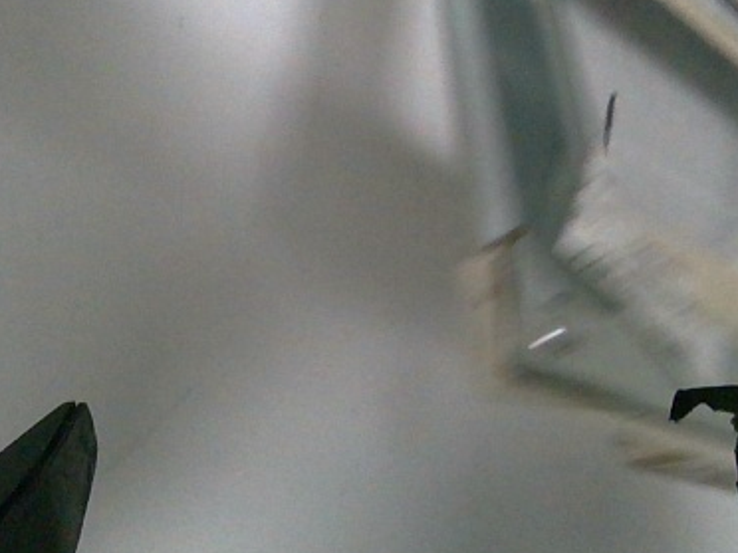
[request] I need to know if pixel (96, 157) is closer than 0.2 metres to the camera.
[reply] Yes
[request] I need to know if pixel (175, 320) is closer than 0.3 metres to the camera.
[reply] Yes
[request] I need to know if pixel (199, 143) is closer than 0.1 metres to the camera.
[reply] No
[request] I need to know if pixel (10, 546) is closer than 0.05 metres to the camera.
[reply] No
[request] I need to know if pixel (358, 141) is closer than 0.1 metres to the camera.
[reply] No
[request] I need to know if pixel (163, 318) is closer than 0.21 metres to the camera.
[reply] Yes
